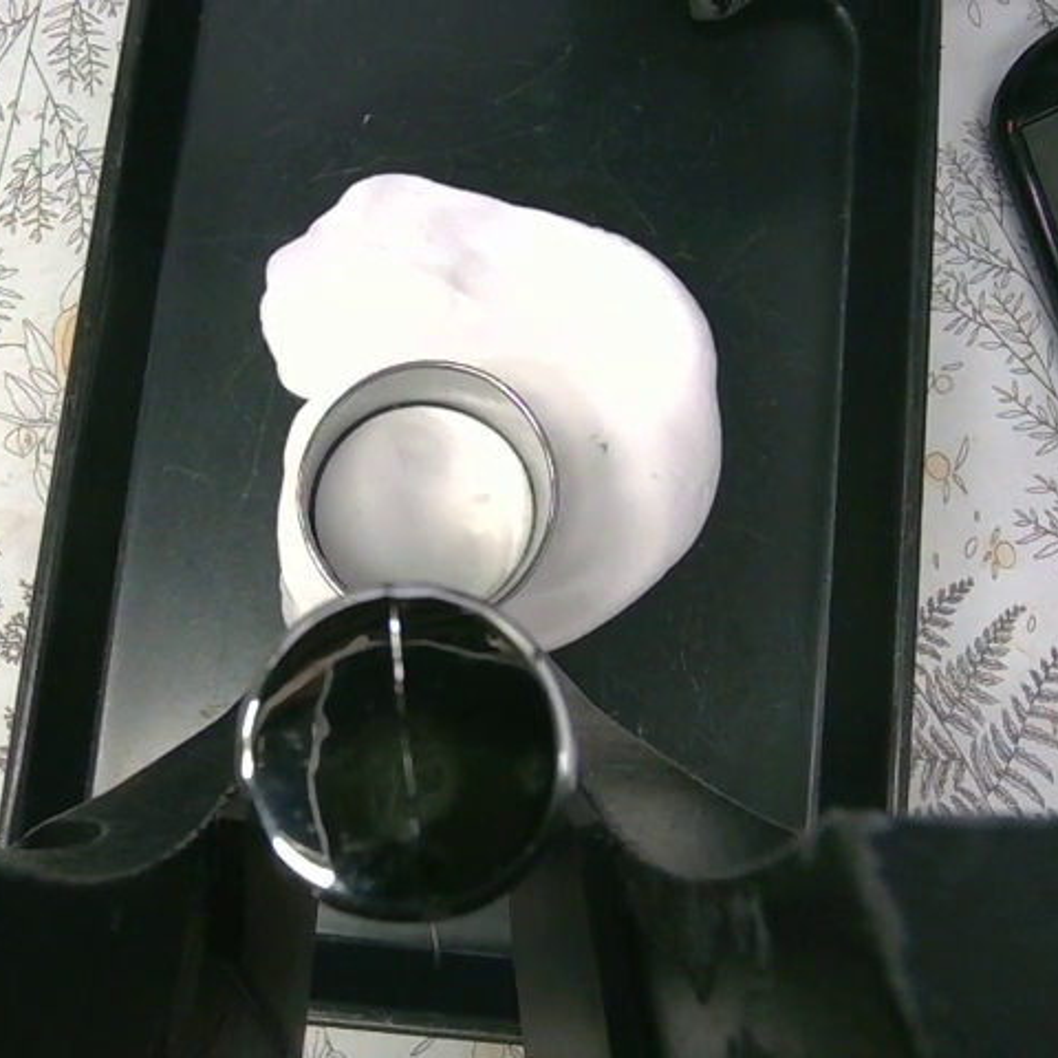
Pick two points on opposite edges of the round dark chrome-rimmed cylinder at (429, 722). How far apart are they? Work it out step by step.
Real size ≈ 2.8 cm
Endpoints: (307, 881), (508, 621)
Size in the image = √((508 - 307)² + (881 - 621)²) = 329 px
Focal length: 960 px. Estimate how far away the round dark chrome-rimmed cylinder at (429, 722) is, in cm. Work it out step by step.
Depth = focal length · real size / size in the image = 960 · 2.8 / 329 = 8.2 cm
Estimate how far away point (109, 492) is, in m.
0.27
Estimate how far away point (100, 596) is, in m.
0.27
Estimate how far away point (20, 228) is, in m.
0.29
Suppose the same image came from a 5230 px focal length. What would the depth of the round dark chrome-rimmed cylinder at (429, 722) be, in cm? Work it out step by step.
Depth = focal length · real size / size in the image = 5230 · 2.8 / 329 = 44.5 cm
